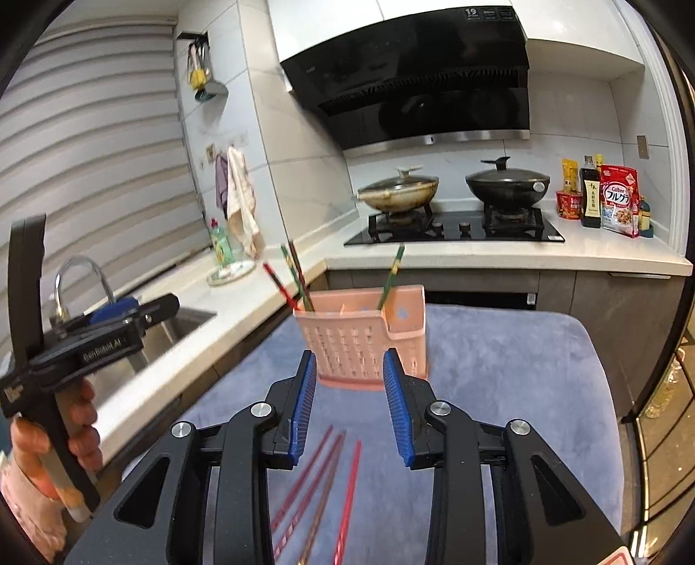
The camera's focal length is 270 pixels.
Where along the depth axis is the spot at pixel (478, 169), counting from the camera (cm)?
That's 102.5 cm.
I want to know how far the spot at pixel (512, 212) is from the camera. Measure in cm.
Approximately 79.8 cm.
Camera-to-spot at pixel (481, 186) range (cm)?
76.0 cm from the camera.
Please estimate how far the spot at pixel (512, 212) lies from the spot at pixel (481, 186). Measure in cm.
About 16.1 cm apart.
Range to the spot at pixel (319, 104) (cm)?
The depth is 90.5 cm.
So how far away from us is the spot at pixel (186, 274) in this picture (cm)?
Depth: 100.6 cm.
